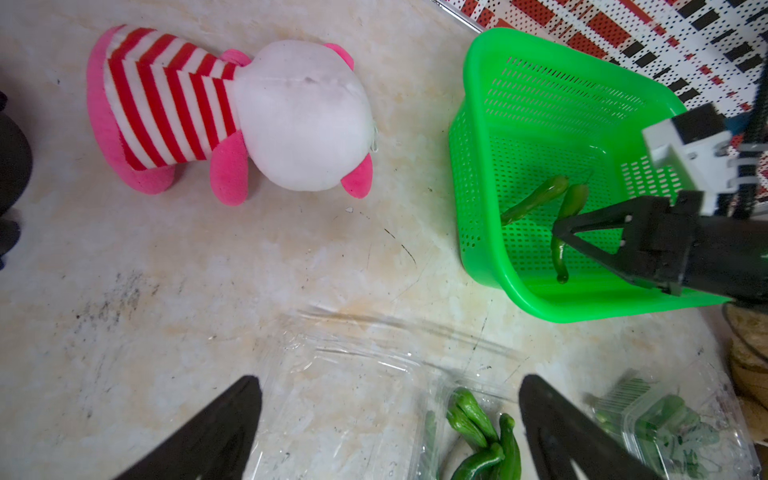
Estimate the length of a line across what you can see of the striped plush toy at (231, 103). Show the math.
Real span ≈ 11.8 cm
Opposite edges: (222, 202), (236, 50)
Span in pixels = √((236 − 222)² + (202 − 50)²) = 153 px
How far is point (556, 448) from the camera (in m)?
0.076
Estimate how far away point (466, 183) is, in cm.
27.8
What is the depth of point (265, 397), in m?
0.216
